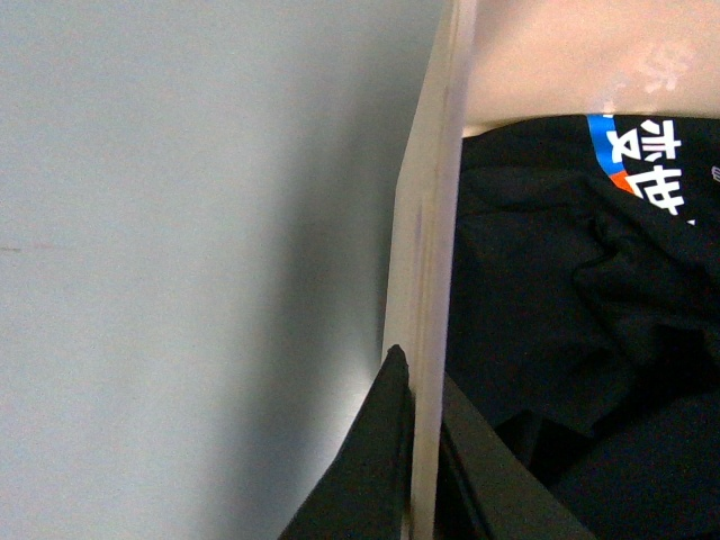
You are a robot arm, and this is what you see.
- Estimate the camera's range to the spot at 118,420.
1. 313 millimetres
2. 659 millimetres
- 1
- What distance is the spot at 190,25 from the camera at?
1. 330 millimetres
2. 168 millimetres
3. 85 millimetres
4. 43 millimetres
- 1
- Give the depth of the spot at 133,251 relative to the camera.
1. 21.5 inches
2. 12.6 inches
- 2
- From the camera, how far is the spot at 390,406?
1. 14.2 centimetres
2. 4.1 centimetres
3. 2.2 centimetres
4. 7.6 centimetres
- 4
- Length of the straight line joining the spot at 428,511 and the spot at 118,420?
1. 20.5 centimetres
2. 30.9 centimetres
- 2
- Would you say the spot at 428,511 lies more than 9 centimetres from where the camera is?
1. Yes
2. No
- 2
